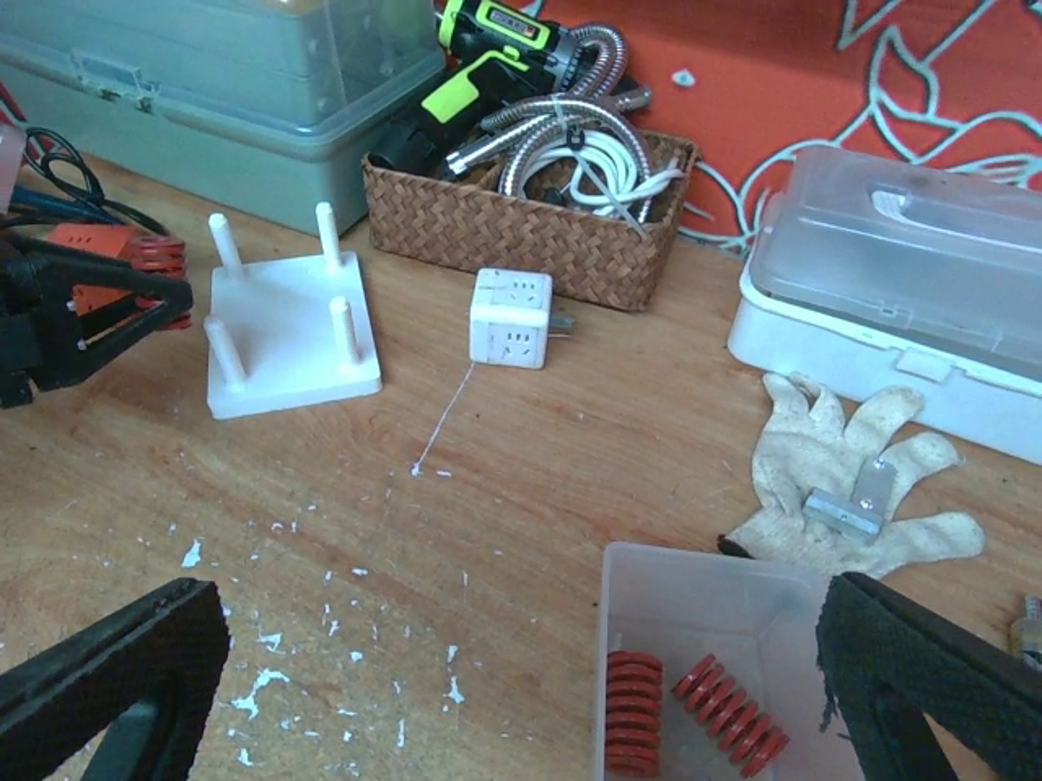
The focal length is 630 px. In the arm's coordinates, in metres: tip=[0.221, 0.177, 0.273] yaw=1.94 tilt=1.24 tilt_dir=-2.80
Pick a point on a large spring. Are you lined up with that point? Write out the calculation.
Large spring: pixel (722, 706)
Where the gripper would land if lowered vertically: below the image
Gap right in the image ≈ 0.114 m
Gap up in the image ≈ 0.061 m
Image right, in the arm's axes = (cos(yaw), sin(yaw)) = (cos(1.94), sin(1.94)) = (-0.361, 0.933)
Image up, in the arm's axes = (-sin(yaw), cos(yaw)) = (-0.933, -0.361)
Move = gap right × image right + gap up × image up = 0.114 × (-0.361, 0.933) + 0.061 × (-0.933, -0.361) = (-0.098, 0.084) m
Goal = tip + move = (0.221, 0.177) + (-0.098, 0.084) = (0.123, 0.261) m
Distance to move = √((-0.098)² + 0.084²) = 0.129 m
Lined up (within 0.02 m)? 0.129 ≥ 0.02, so no
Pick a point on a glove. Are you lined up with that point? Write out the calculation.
Glove: pixel (808, 448)
Where the gripper would land if lowered vertically: below the image
Gap right in the image ≈ 0.219 m
Gap up in the image ≈ 0.241 m
Image right, in the arm's axes = (cos(yaw), sin(yaw)) = (cos(1.94), sin(1.94)) = (-0.361, 0.933)
Image up, in the arm's axes = (-sin(yaw), cos(yaw)) = (-0.933, -0.361)
Move = gap right × image right + gap up × image up = 0.219 × (-0.361, 0.933) + 0.241 × (-0.933, -0.361) = (-0.304, 0.117) m
Goal = tip + move = (0.221, 0.177) + (-0.304, 0.117) = (-0.083, 0.294) m
Distance to move = √((-0.304)² + 0.117²) = 0.326 m
Lined up (within 0.02 m)? 0.326 ≥ 0.02, so no
